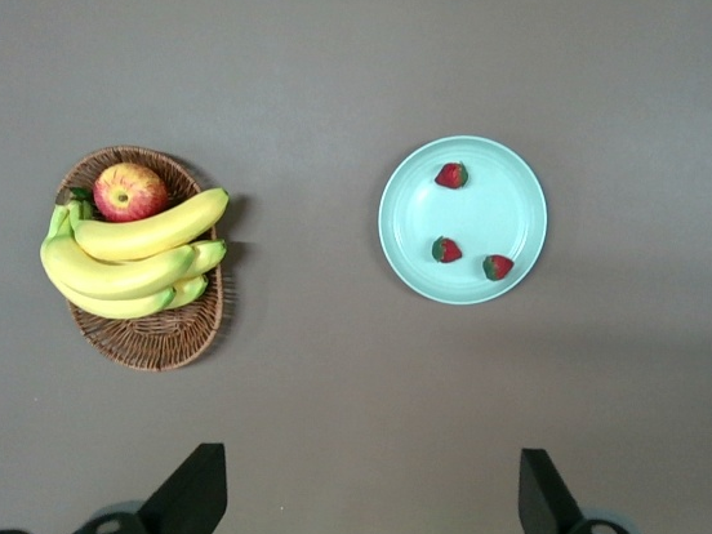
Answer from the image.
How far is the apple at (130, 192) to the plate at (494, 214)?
420 millimeters

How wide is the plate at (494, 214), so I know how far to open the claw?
198 millimeters

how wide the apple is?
74 millimeters

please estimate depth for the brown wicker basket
651 millimeters

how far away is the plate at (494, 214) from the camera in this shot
609 millimeters

